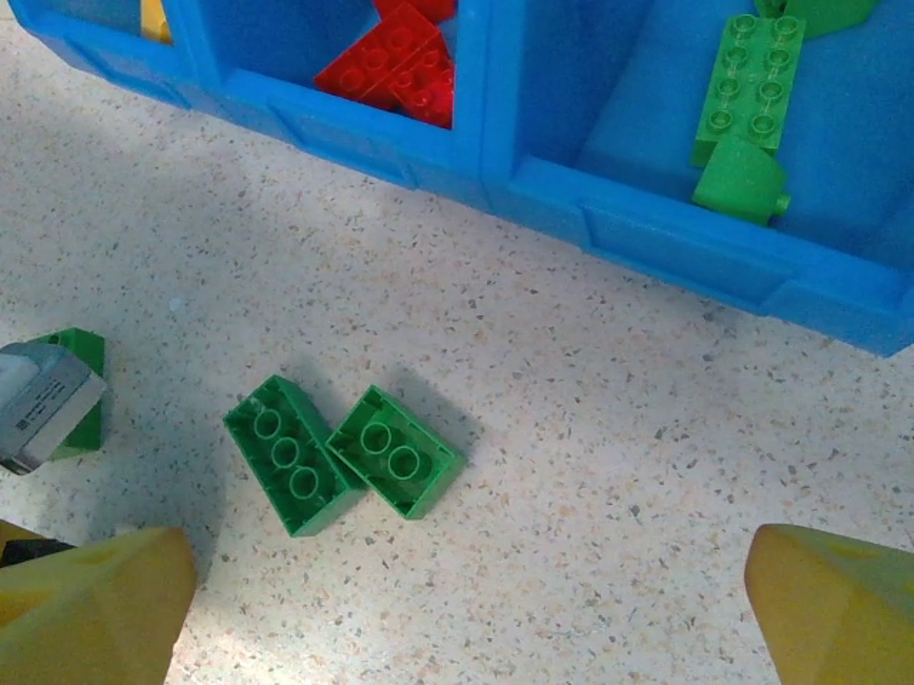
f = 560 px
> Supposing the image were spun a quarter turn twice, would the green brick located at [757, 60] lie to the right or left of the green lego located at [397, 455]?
Left.
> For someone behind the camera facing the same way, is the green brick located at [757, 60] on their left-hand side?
No.
